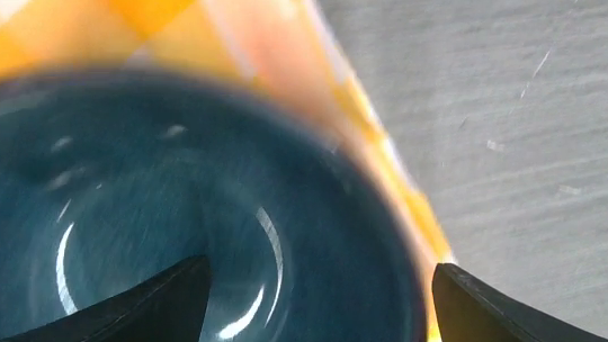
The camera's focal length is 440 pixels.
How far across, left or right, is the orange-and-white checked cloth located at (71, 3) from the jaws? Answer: 6.9 cm left
